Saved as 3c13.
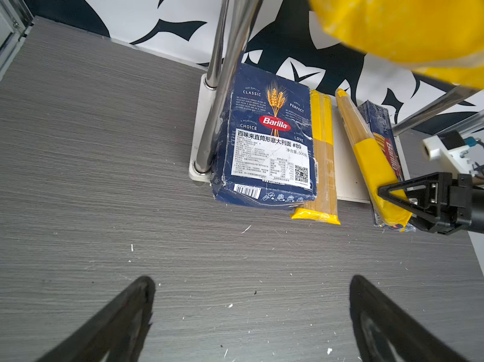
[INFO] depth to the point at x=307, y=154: 31 centimeters.
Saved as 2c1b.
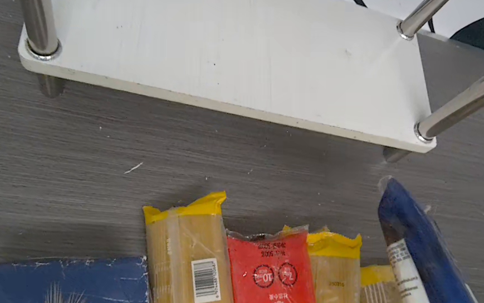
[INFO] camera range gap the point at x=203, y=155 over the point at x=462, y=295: 17 centimeters.
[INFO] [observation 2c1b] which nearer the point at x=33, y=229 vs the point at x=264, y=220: The point at x=33, y=229.
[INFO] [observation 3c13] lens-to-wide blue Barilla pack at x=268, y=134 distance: 29 centimeters.
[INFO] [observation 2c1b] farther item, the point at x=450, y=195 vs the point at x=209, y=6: The point at x=450, y=195.
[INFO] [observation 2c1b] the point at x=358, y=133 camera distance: 48 centimeters.
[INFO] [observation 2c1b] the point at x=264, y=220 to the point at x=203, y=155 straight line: 10 centimeters.
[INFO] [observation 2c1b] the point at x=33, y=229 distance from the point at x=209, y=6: 30 centimeters.
